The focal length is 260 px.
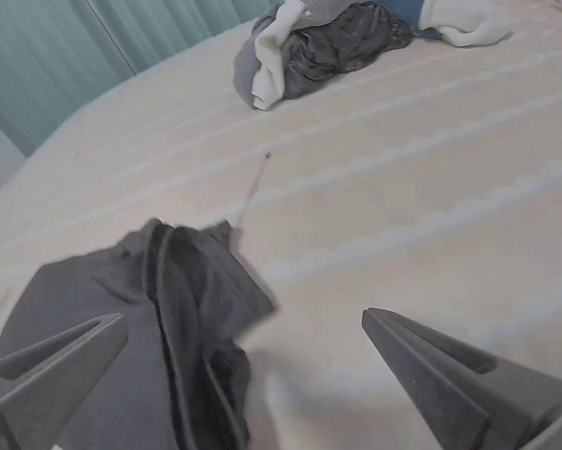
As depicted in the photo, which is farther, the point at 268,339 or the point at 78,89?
the point at 78,89

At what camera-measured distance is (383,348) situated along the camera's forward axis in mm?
91

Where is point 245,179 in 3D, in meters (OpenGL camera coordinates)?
(-0.035, 0.045, -0.257)

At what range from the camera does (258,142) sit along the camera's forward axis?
0.954ft

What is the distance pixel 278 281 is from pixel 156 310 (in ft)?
0.30

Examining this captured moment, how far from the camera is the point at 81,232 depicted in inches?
11.75

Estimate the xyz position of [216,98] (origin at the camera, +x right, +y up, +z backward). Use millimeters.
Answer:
(-114, 231, -427)

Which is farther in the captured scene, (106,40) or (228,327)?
(106,40)

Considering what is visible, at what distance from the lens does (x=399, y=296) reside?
14.9cm

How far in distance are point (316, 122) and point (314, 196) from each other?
11.1cm

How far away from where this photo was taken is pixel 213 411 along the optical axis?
12.9cm

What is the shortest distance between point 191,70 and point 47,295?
27.52 inches

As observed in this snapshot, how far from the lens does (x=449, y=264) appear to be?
0.489ft

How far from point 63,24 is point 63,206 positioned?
1.70m

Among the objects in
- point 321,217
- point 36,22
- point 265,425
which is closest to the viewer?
point 265,425

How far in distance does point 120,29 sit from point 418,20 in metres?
1.71

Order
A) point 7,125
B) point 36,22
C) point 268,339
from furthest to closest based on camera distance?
point 7,125, point 36,22, point 268,339

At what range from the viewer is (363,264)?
0.552 ft

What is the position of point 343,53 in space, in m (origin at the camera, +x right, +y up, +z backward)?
(0.096, 0.235, -0.316)

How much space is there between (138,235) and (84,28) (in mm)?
1835

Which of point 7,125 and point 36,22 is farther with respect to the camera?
point 7,125

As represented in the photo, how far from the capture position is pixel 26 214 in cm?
43.0

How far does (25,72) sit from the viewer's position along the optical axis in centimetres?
113.4
